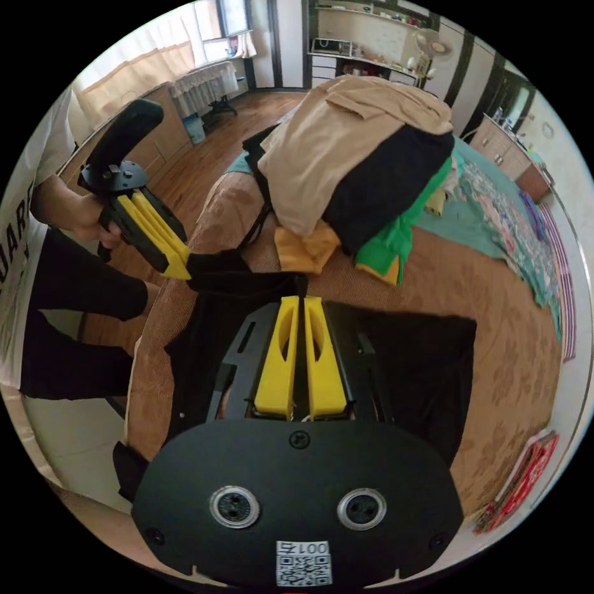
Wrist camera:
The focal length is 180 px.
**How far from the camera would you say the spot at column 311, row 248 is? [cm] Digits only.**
52.0

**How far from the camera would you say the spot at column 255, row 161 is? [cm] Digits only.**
57.9

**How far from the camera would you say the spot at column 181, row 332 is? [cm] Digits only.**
48.6

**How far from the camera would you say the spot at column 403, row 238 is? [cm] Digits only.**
52.5

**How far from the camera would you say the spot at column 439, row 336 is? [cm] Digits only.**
48.6

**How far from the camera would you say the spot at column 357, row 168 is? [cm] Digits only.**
36.9

